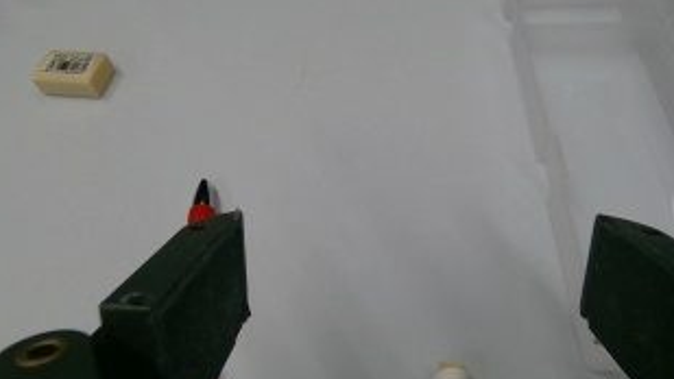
The width across the small beige eraser seen at [75, 75] works out to 0.024 m.
